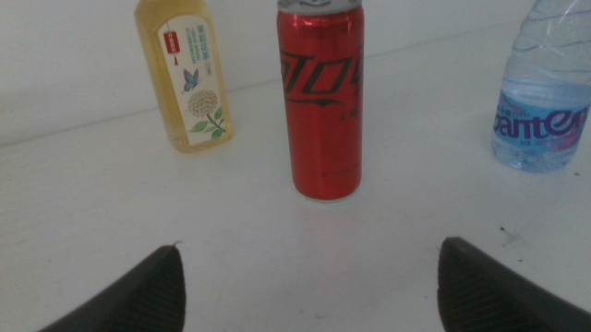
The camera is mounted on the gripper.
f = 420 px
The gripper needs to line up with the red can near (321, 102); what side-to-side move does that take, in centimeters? Should be 1.3 centimeters right.
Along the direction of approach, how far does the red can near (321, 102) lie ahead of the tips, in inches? That'd be 6.8 inches.
